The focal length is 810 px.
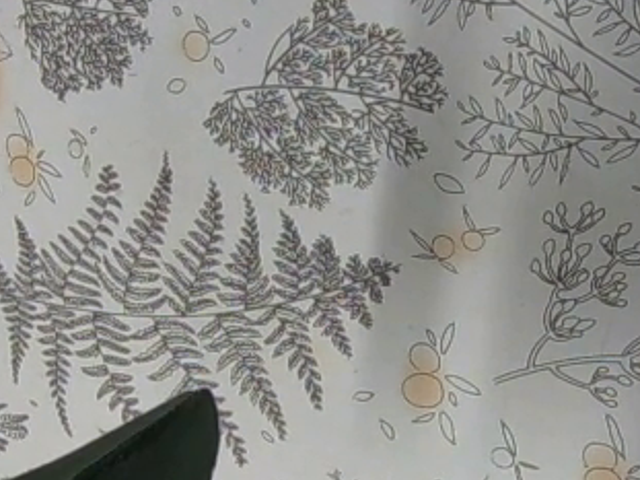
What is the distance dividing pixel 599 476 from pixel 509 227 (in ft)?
0.243

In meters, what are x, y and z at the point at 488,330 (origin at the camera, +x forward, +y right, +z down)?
(0.221, 0.047, 0.025)

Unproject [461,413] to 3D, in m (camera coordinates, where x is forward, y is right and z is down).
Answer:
(0.229, 0.041, 0.050)

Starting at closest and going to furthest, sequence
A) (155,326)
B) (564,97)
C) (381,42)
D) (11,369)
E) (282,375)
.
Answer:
(564,97) < (381,42) < (282,375) < (155,326) < (11,369)

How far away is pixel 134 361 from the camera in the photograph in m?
0.281

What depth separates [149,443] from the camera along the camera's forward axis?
120 millimetres

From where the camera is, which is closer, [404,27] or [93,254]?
[404,27]

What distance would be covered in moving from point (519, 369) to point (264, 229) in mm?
87

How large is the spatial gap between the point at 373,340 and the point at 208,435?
0.315ft

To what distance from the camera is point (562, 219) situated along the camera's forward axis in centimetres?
20.7

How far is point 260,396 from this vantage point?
0.260 metres

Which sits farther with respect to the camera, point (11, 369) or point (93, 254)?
point (11, 369)

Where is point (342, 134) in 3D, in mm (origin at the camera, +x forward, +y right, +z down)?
(233, 7, -29)

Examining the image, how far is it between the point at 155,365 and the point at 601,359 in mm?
148

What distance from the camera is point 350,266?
238 millimetres

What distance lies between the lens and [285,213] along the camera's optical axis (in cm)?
24.5

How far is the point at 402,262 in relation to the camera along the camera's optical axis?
230 millimetres

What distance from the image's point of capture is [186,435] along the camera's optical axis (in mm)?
135

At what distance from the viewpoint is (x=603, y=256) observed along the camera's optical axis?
0.667 feet

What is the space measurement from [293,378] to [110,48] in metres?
0.116

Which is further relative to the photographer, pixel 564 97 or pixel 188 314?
pixel 188 314

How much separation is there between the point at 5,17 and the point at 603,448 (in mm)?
231

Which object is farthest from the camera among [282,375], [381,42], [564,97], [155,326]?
[155,326]
